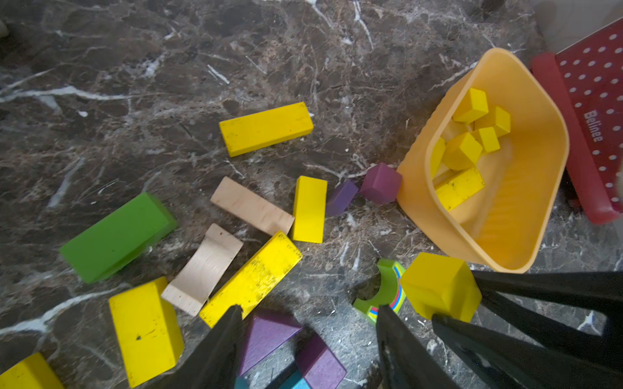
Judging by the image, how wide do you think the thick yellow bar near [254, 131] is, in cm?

Approx. 3 cm.

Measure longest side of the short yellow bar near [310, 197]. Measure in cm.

Approx. 6 cm.

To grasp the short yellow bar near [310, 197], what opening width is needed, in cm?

Approx. 3 cm.

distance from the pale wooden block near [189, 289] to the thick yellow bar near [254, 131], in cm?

Approx. 14 cm.

